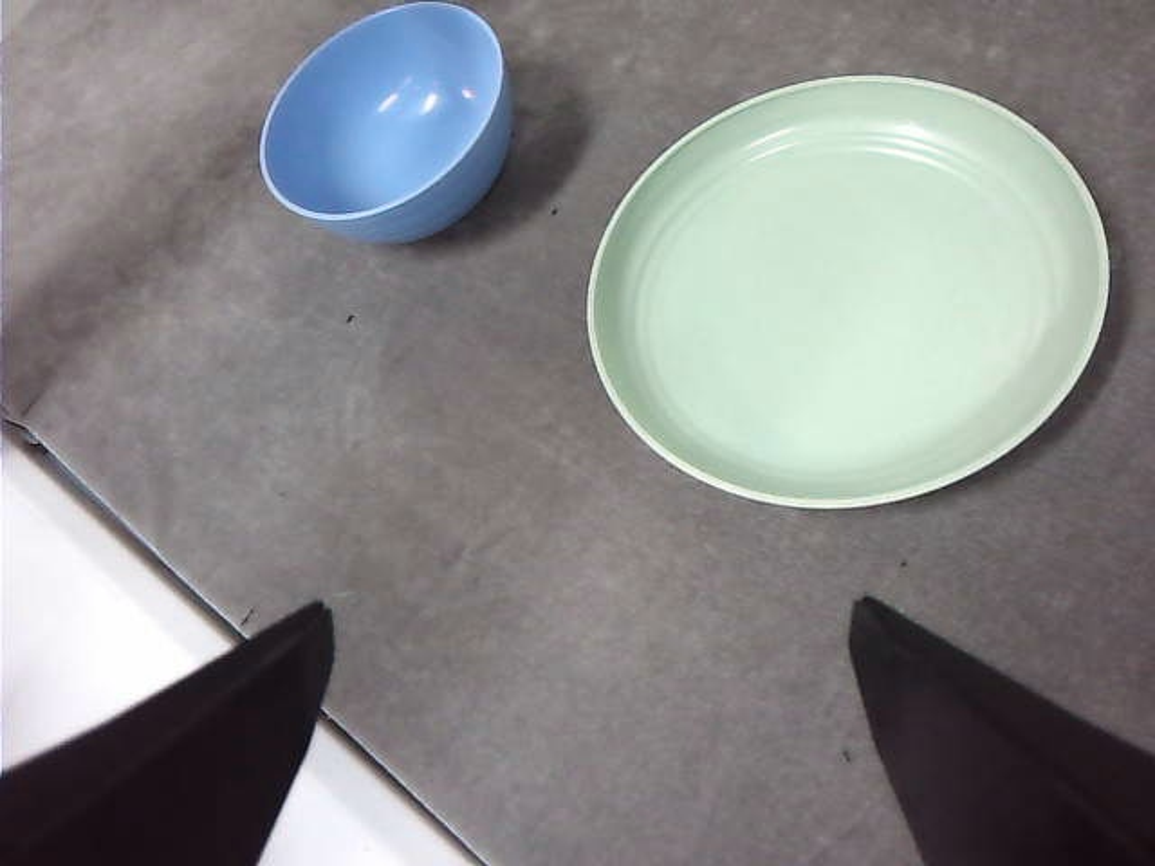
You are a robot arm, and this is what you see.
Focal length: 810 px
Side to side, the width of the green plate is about twenty centimetres.
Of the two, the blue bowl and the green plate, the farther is the blue bowl.
